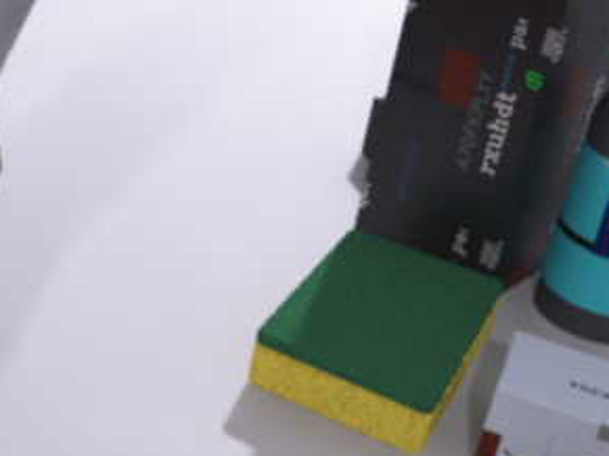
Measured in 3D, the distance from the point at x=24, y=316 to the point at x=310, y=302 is 12.1 cm.
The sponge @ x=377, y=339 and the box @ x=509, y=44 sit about 14.1 cm from each other.
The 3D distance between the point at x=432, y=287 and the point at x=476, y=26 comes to 11.5 cm.
